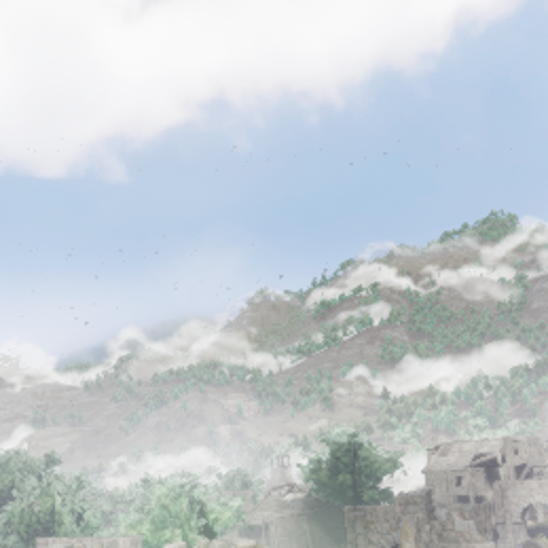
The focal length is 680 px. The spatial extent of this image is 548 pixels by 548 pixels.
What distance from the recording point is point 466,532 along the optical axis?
2663 cm

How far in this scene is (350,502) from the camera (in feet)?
251

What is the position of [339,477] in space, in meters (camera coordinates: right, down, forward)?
(7.33, 24.29, 77.29)

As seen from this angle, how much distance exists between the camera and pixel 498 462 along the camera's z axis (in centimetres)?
7389

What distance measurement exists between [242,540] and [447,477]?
62142 millimetres

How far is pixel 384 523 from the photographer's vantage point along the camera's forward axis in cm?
3788

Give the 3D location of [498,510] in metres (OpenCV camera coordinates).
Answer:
(20.84, 22.97, 63.84)

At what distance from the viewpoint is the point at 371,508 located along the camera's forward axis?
38.5 metres

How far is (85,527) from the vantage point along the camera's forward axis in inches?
1467

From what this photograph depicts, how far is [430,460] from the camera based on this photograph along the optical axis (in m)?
77.3

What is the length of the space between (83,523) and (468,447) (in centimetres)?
5203

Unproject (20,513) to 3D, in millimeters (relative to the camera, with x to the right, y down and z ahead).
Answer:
(-14420, 13788, 35785)

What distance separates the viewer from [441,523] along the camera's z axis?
2718cm

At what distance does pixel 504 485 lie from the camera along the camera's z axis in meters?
63.9
